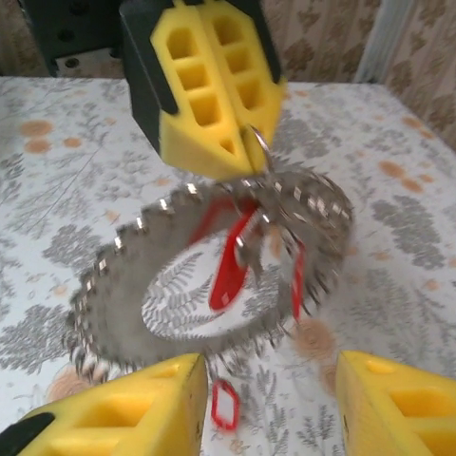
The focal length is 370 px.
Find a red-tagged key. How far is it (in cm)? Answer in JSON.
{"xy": [221, 389], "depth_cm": 29.3}
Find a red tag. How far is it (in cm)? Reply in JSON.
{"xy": [299, 263], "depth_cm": 17.8}
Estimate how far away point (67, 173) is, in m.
0.430
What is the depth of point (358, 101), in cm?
71.0
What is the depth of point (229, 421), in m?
0.278
